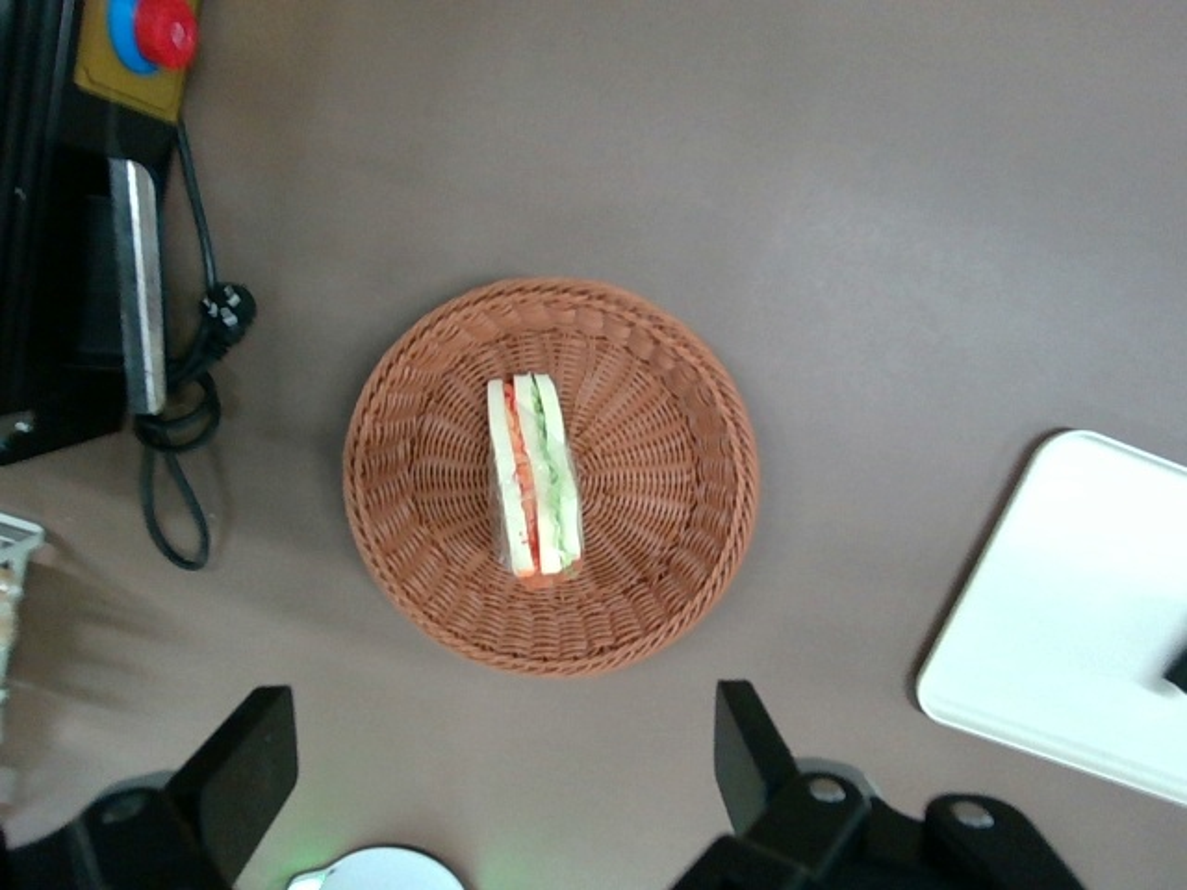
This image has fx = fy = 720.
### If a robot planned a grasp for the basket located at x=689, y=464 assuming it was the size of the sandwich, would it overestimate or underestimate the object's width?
underestimate

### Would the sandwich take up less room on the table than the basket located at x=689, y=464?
yes

